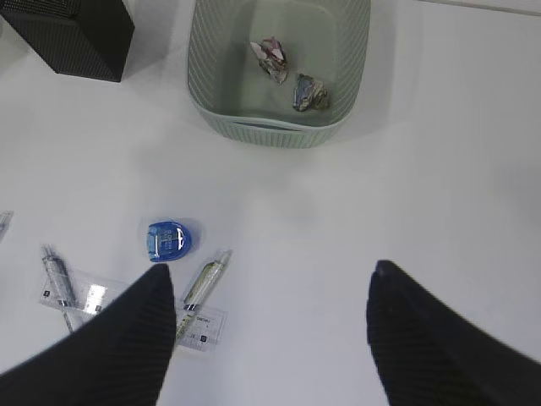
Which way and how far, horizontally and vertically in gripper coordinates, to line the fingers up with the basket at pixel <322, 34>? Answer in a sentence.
Move 6.8 cm right and 3.6 cm up.
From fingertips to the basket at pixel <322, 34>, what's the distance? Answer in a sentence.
I estimate 40.1 cm.
